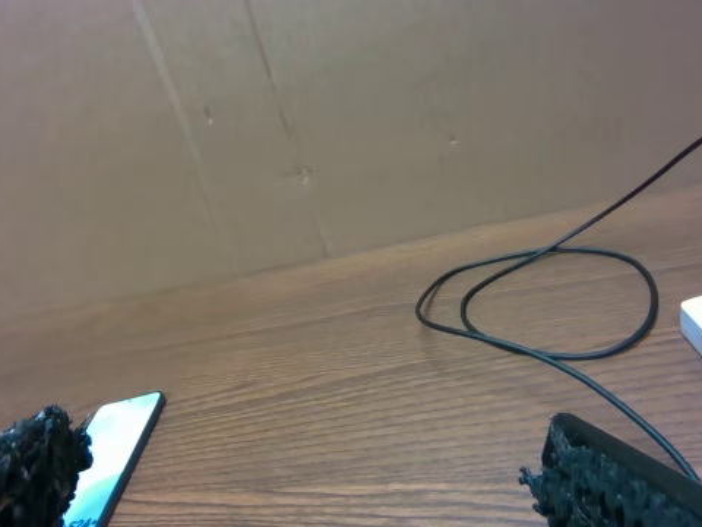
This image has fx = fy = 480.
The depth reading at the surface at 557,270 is 47.4 cm.
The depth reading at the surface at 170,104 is 60.4 cm.
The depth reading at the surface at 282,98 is 58.3 cm.
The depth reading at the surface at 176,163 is 63.9 cm.
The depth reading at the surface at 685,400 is 30.7 cm.
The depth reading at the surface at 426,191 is 60.7 cm.
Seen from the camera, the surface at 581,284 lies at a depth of 44.4 cm.
